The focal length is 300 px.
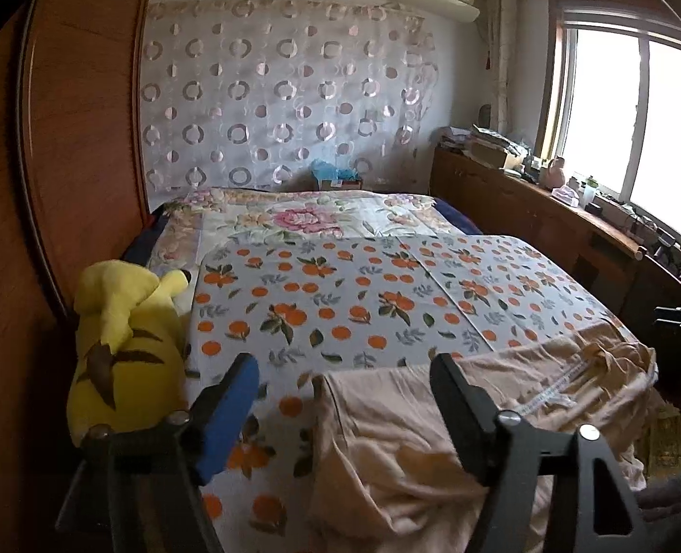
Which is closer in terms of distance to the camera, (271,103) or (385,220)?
(385,220)

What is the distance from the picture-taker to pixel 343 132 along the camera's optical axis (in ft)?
6.385

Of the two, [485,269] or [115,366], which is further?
[485,269]

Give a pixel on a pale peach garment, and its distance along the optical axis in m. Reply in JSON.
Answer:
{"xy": [390, 472], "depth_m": 0.160}

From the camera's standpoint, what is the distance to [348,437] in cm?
18.3

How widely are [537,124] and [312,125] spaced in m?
1.599

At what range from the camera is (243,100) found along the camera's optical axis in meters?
1.614

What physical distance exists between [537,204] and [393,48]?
4.693ft

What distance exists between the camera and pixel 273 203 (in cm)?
130.6

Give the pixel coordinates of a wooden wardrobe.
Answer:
[61, 153]

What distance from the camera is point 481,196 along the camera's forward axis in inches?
70.41

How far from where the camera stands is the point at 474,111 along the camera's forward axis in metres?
2.043

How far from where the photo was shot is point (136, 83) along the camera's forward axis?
0.741m

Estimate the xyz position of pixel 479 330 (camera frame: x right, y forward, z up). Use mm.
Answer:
(160, 315, -62)

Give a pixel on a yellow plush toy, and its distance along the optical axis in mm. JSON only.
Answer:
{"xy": [124, 346], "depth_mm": 326}

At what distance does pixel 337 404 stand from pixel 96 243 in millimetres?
827

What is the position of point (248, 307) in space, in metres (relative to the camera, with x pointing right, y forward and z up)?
(-0.101, 0.317, -0.033)

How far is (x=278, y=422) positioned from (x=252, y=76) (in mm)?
1998

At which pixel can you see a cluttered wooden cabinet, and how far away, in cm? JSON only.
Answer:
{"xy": [569, 216], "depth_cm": 117.1}

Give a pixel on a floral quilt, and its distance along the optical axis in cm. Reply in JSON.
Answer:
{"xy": [303, 221], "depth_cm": 117.8}

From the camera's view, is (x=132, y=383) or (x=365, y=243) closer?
(x=132, y=383)

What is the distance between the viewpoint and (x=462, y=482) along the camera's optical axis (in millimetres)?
154
